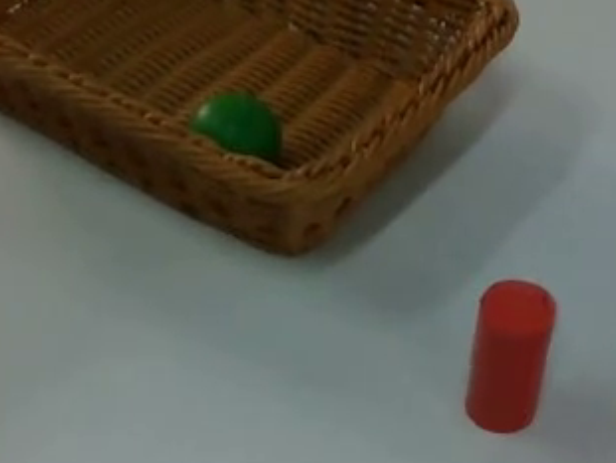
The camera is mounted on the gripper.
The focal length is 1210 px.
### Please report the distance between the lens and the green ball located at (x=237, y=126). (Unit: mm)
It's 540 mm away.

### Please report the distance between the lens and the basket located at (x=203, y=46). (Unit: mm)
It's 657 mm away.

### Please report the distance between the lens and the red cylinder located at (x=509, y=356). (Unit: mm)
It's 452 mm away.

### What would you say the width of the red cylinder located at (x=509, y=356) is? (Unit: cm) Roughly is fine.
I'd put it at 3 cm.

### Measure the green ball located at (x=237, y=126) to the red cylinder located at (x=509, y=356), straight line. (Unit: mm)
That's roughly 171 mm.

